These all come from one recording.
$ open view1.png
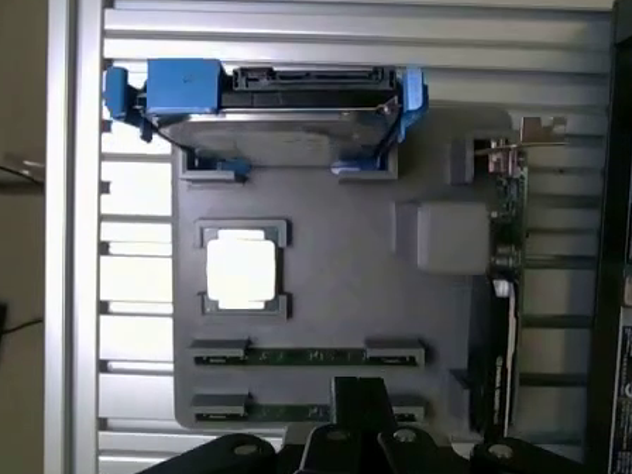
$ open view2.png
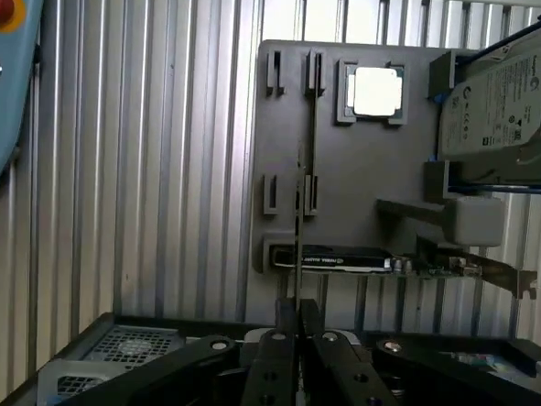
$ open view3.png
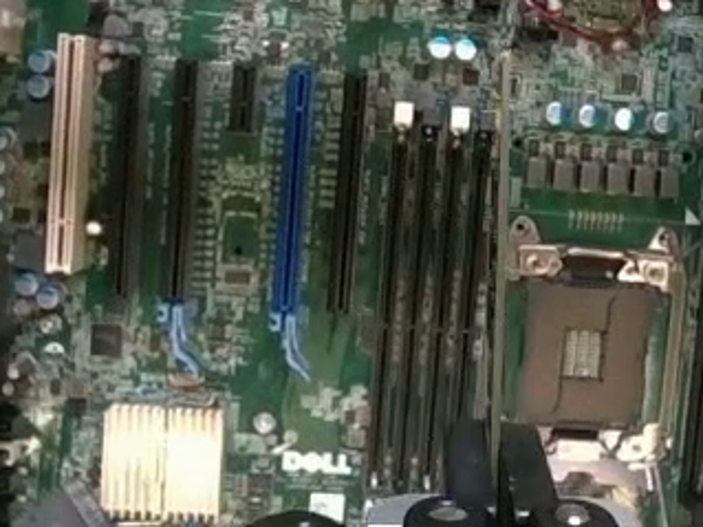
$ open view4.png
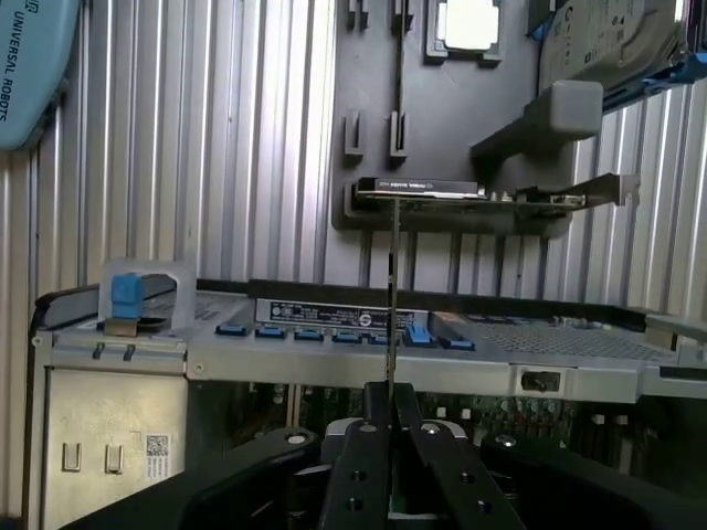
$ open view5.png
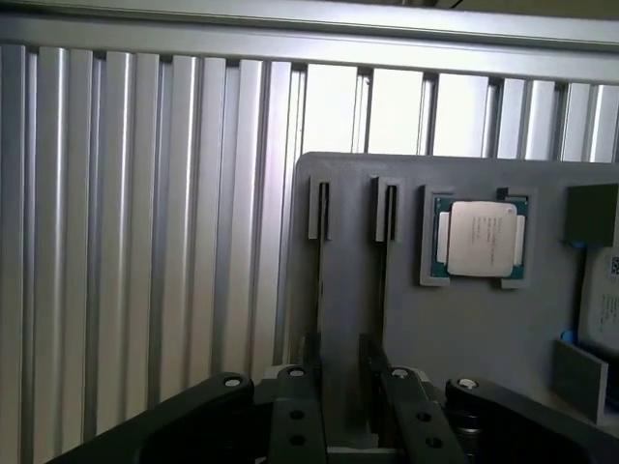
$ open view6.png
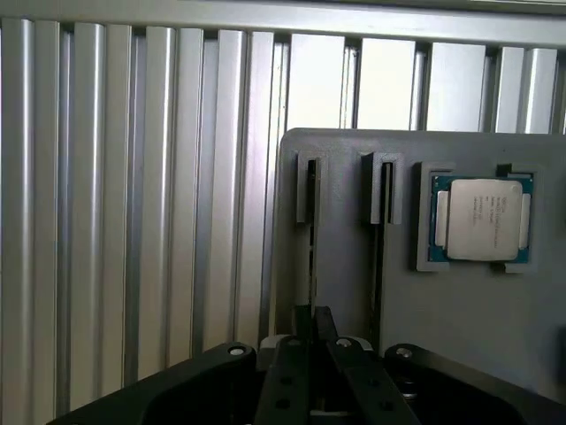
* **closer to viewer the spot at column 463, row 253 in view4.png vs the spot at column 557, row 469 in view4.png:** The spot at column 557, row 469 in view4.png.
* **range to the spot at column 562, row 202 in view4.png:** 0.300 meters.
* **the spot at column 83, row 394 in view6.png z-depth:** 0.203 meters.
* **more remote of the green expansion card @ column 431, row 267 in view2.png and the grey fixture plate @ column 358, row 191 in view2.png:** The grey fixture plate.
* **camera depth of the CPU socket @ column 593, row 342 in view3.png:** 0.336 meters.
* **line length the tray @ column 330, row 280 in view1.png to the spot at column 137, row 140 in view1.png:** 0.156 meters.
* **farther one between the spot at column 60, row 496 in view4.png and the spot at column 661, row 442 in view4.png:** The spot at column 661, row 442 in view4.png.
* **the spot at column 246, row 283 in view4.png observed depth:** 0.367 meters.
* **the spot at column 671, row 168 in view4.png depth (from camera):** 0.389 meters.
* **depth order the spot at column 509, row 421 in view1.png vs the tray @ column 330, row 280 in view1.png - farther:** The tray @ column 330, row 280 in view1.png.
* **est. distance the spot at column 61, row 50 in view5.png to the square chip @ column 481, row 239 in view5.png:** 0.270 meters.
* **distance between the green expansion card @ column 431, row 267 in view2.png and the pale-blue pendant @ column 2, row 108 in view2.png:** 0.369 meters.
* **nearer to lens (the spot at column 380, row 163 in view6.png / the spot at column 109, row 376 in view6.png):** The spot at column 380, row 163 in view6.png.
